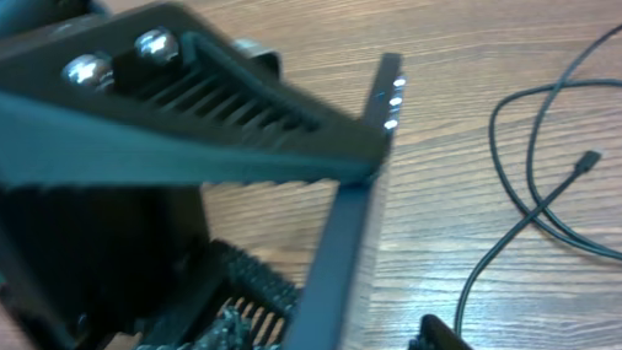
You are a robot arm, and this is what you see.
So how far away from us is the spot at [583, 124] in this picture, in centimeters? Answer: Approx. 35.2 centimeters.
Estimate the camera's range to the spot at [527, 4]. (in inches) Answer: Approx. 17.6 inches.
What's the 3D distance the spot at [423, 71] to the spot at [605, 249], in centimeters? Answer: Approx. 24.1 centimeters.
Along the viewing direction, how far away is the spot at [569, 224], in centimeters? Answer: Approx. 30.8 centimeters.
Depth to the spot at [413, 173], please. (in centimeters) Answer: Approx. 36.1 centimeters.
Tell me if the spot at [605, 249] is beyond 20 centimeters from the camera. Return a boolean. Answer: True
